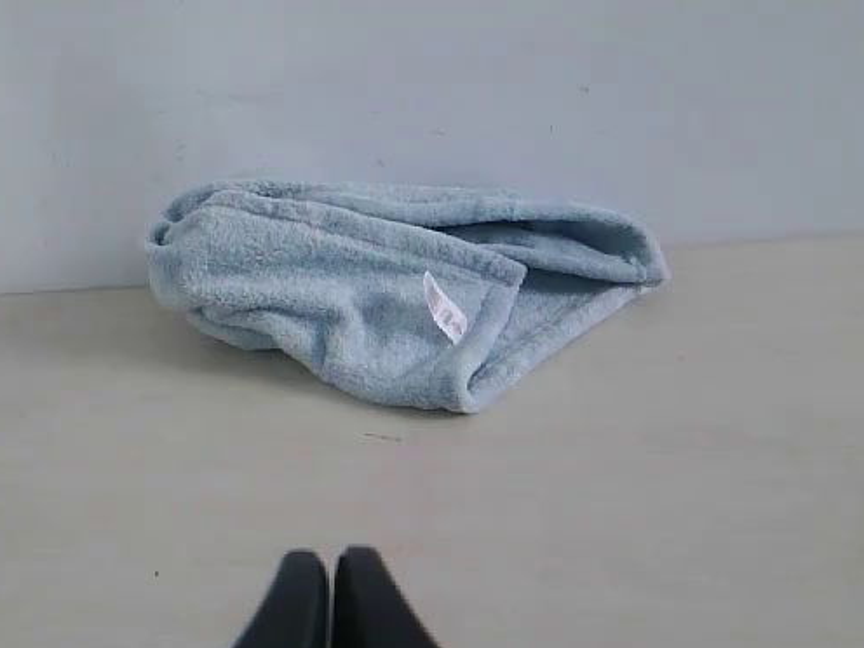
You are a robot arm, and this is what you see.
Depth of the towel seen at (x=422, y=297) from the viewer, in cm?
The depth is 56.5cm.
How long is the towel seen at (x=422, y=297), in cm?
About 32.3cm.
